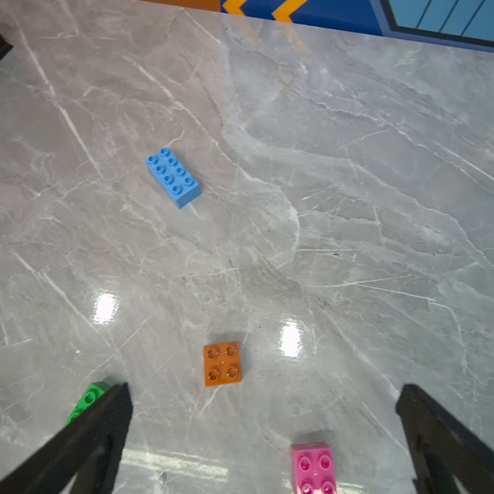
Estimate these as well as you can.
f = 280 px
Please estimate how far the orange brick at x=222, y=355 lies ahead of the gripper tips along its pointing axis. Answer in a sentence.
Answer: The orange brick at x=222, y=355 is 4.6 in ahead.
Which is nearer the gripper, the pink brick at x=312, y=457 or the light-blue lego brick at x=180, y=186? Answer in a sentence.
Answer: The pink brick is the closer one.
State whether the orange brick at x=222, y=355 appears left or right of the gripper. Tell me briefly.
Answer: Left, I think.
